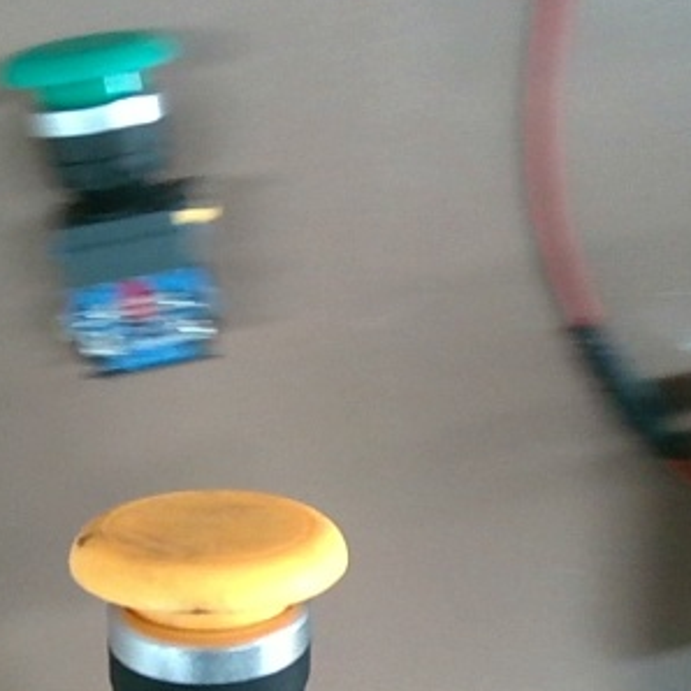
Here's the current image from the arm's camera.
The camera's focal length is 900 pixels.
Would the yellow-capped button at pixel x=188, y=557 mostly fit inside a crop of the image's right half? no
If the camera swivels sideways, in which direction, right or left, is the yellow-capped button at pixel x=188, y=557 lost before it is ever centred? right
